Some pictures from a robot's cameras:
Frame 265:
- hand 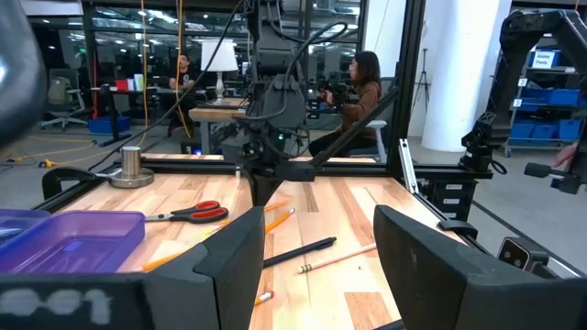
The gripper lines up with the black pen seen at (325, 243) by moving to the right.
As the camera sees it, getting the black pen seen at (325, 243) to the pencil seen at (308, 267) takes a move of 29 millimeters left, 19 millimeters down and 55 millimeters back.
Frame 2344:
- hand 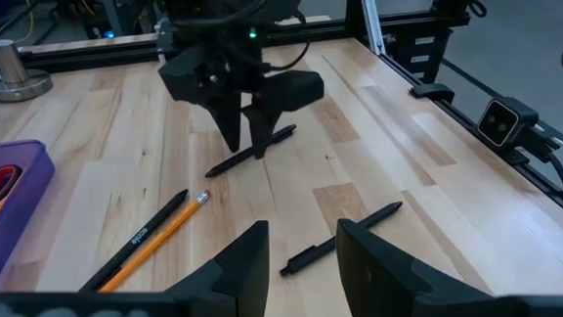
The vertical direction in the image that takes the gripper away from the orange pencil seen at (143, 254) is up.
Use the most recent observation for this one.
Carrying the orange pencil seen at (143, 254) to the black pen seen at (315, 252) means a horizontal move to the right in the frame.
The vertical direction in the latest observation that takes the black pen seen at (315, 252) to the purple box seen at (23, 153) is up.
